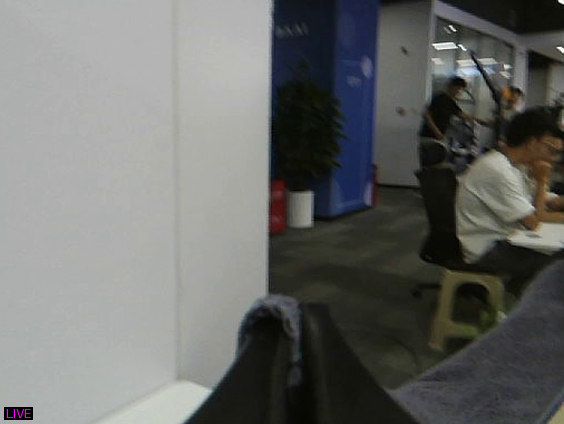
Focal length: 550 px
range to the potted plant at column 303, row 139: 5.87 m
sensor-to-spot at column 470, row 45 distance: 6.93 m
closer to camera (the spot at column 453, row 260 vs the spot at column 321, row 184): The spot at column 453, row 260
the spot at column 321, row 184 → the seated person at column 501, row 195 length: 3.65 m
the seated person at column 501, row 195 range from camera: 2.72 m
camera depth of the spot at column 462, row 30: 6.94 m
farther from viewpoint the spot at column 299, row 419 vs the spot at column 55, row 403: The spot at column 55, row 403
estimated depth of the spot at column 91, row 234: 0.97 m
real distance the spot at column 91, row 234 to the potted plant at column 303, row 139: 5.00 m
